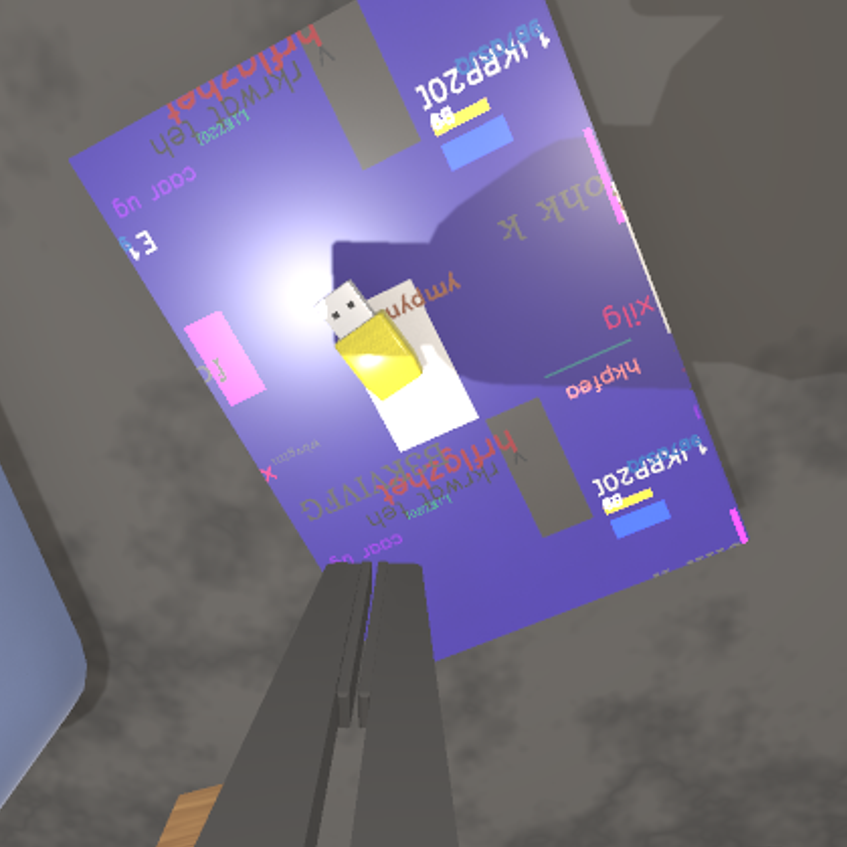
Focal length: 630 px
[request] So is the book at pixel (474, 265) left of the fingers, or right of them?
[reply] It's right for the book at pixel (474, 265).
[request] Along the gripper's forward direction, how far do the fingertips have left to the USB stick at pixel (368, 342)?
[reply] Around 7.7 cm forward.
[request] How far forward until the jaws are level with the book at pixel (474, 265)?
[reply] Around 8.4 cm to go.
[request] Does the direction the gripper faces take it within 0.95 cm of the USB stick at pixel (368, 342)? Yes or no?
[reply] no
